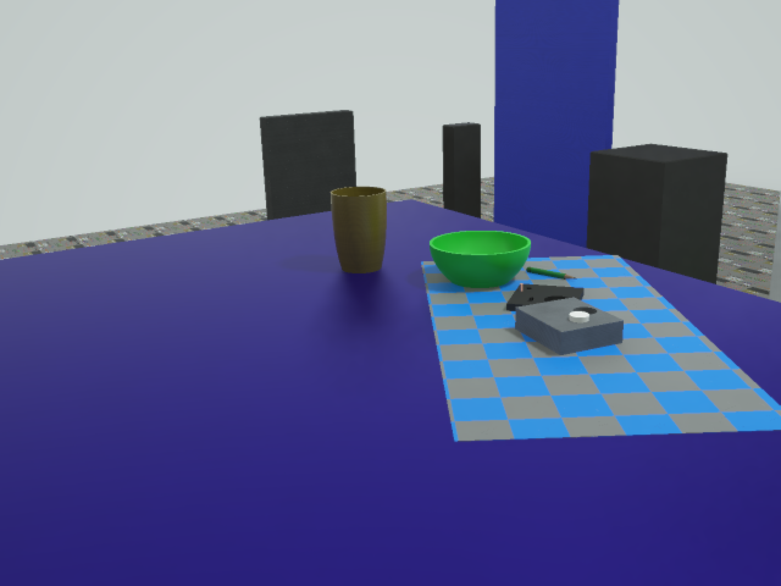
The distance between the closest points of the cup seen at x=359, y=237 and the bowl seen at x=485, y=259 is 9 cm.
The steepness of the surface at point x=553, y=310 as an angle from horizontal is 0°.
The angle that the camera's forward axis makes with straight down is 73°.
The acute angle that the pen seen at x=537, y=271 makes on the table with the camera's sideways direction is 42°.
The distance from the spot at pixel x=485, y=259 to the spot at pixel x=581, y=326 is 26 cm.
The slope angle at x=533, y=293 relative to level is 2°.
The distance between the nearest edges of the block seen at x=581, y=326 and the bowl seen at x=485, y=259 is 15 cm.
